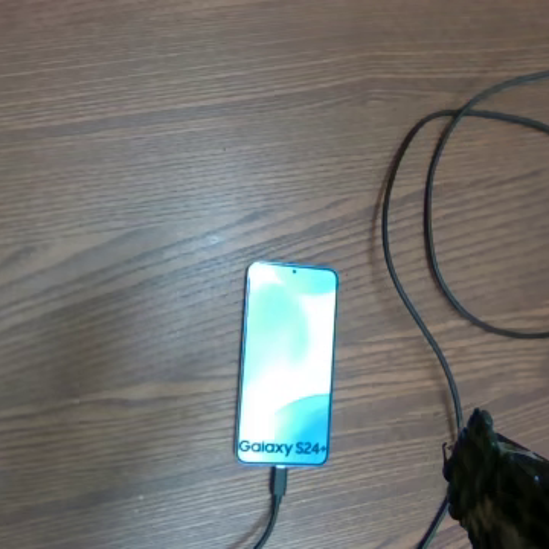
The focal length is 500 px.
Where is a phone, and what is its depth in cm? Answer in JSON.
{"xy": [292, 290], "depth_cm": 39.9}
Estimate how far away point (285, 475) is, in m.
0.388
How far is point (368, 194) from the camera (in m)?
0.424
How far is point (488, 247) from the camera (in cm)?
43.9
